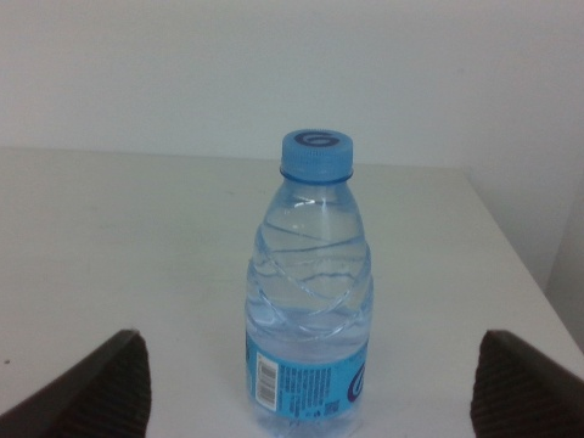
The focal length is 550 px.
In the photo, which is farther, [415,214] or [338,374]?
[415,214]

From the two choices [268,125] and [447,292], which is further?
[268,125]

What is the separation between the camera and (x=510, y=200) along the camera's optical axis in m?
0.675

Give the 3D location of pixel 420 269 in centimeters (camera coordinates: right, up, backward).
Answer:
(10.5, -4.1, -45.3)

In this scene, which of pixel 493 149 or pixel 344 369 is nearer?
pixel 344 369

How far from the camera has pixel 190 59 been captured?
59.4 cm

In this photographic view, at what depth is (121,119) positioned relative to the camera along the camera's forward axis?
629 millimetres

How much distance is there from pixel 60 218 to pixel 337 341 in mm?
337

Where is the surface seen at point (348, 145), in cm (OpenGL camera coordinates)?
(2.4, 3.1, -23.4)

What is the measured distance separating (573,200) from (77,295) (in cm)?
57.3

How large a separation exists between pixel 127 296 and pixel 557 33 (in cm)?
50.2

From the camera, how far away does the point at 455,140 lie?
2.094 feet

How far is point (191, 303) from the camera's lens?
395 mm

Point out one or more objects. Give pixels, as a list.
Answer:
- clear bottle (309, 292)

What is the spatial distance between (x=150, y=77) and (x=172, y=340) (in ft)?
1.141

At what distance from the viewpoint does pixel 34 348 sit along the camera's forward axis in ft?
1.135

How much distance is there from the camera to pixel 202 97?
61.5 cm

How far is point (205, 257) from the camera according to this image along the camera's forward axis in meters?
0.451
